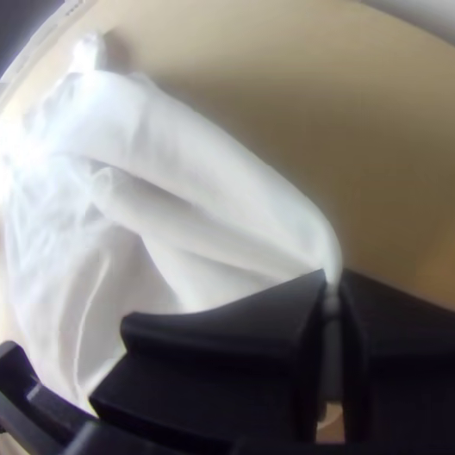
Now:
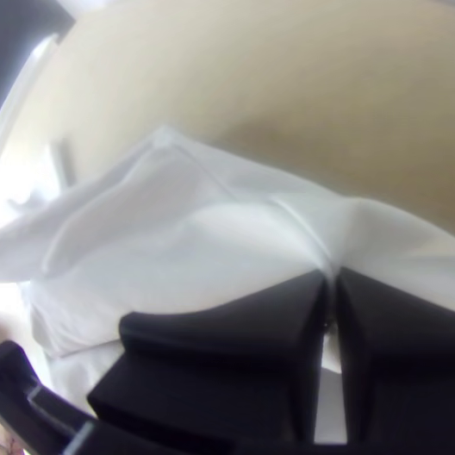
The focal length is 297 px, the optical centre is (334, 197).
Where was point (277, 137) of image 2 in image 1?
[311, 145]
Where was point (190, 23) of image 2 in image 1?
[257, 14]
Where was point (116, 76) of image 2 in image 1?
[173, 38]
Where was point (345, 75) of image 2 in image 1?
[383, 110]
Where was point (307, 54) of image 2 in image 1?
[355, 80]
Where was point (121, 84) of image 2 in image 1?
[177, 47]
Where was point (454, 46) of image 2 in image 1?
out of view
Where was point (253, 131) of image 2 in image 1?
[292, 133]
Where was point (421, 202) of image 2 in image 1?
[416, 236]
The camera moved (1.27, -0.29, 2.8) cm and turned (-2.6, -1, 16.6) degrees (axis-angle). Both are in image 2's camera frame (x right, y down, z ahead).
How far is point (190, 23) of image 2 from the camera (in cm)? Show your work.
In image 1: (257, 14)
Lens distortion: too large to triangulate
Estimated depth ≈ 25.7 cm
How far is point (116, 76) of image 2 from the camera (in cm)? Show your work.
In image 1: (173, 38)
Lens distortion: too large to triangulate
Estimated depth ≈ 25.8 cm
